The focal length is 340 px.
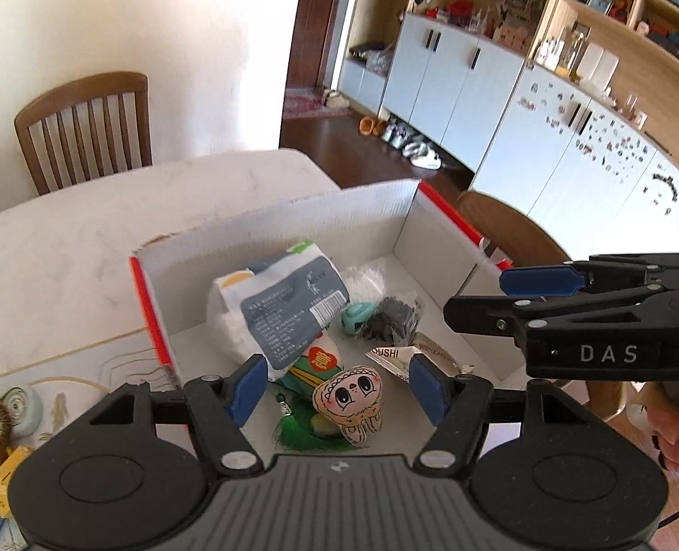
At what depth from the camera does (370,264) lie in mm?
385

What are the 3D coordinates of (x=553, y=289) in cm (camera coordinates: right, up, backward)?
(12.9, -0.8, -17.4)

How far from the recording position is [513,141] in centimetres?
156.9

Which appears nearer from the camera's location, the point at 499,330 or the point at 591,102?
the point at 499,330

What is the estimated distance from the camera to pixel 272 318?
0.243 meters

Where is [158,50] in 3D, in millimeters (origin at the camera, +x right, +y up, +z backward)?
(-562, 703, -767)

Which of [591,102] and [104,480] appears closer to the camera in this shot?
[104,480]

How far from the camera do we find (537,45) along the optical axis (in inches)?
48.10

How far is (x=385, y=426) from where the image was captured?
26.5 centimetres

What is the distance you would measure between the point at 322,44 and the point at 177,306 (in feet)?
9.994

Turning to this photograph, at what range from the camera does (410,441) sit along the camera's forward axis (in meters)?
0.260

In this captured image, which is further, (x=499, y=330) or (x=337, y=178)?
(x=337, y=178)

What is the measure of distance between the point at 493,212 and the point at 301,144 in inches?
71.17

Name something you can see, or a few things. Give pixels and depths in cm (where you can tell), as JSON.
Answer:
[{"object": "yellow packet", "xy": [2, 476]}, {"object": "grey-blue label", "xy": [279, 309], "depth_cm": 24.9}, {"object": "flat cartoon-face doll", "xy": [349, 397], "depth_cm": 22.7}, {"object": "small round grey dish", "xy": [22, 406]}]

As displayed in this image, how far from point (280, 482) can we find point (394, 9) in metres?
3.183

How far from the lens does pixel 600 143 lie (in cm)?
115.0

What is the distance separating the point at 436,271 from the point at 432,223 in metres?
0.053

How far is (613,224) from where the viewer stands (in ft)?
4.017
